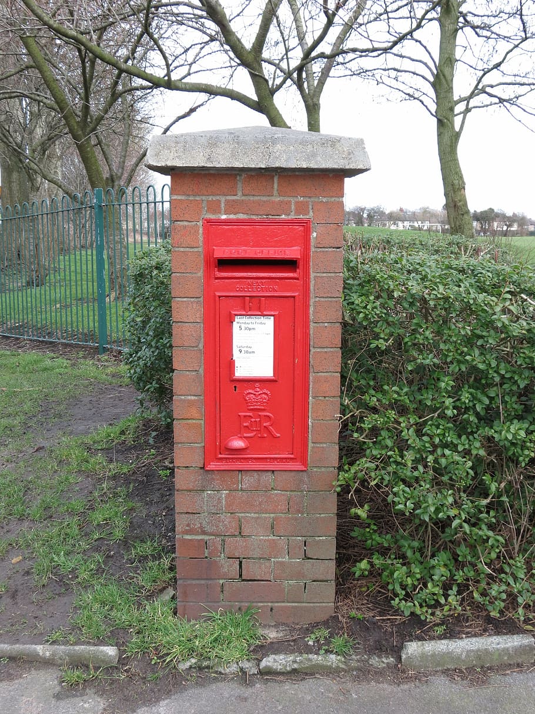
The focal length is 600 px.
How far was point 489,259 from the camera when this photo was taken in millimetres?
3281

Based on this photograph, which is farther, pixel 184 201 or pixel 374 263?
pixel 374 263

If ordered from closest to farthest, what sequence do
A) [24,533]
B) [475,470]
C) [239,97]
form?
1. [475,470]
2. [24,533]
3. [239,97]

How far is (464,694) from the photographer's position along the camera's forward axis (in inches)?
91.8

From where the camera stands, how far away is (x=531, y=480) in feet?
8.82

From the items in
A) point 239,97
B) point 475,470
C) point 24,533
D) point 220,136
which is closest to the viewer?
point 220,136

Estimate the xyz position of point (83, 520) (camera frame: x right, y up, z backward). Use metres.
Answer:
(-1.09, -0.96, -3.56)

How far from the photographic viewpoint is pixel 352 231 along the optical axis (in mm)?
6375

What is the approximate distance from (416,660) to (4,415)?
431cm

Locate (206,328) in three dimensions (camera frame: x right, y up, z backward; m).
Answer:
(-0.25, 0.11, -2.40)

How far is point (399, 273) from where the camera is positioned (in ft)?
9.11

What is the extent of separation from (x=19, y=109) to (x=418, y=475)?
54.0ft

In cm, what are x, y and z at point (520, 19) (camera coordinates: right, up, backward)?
(409, 545, -973)

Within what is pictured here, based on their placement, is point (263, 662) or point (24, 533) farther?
point (24, 533)

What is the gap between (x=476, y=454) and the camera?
2.54 metres

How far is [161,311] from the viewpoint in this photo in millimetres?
4160

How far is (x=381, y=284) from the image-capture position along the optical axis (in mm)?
2662

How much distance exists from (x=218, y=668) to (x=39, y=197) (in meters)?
18.3

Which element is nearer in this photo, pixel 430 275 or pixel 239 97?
pixel 430 275

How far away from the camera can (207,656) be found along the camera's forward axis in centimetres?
246

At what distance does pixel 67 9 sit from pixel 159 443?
7244 millimetres

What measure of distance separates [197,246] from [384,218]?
296 inches

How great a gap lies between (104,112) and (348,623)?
34.2 ft
